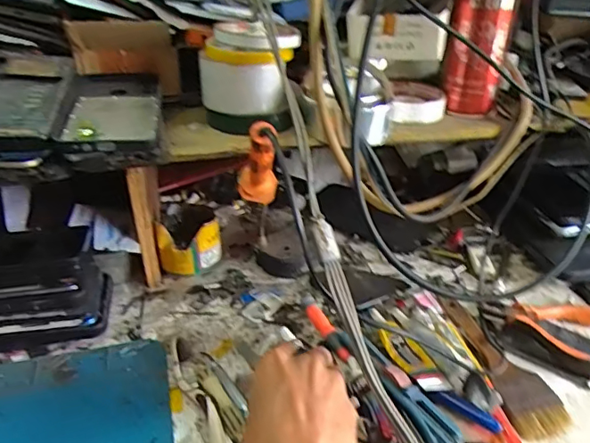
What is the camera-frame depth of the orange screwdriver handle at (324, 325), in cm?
47.8
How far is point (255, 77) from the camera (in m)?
0.496
